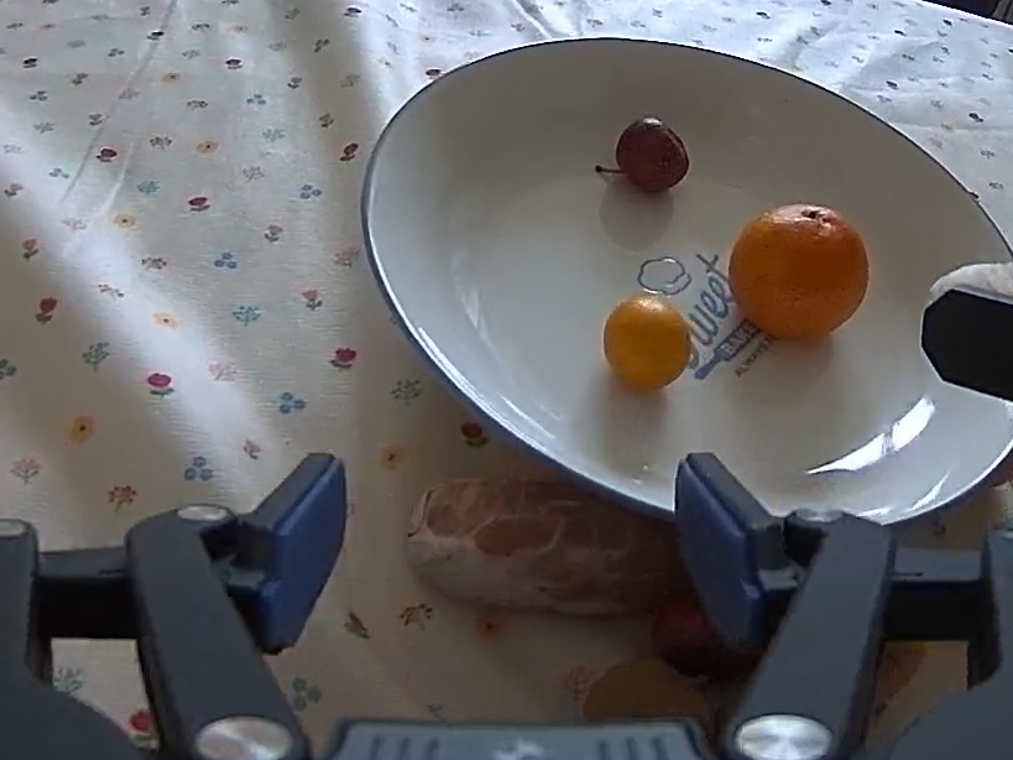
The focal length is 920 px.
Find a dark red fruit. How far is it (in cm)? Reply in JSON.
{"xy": [651, 154], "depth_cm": 30.3}
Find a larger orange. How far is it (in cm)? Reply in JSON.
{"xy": [798, 271], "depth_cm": 25.8}
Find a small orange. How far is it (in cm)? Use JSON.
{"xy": [645, 342], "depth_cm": 24.2}
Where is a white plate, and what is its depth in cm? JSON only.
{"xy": [400, 234], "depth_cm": 24.5}
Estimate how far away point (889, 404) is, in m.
0.256
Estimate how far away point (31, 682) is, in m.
0.062
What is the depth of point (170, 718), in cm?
6.2
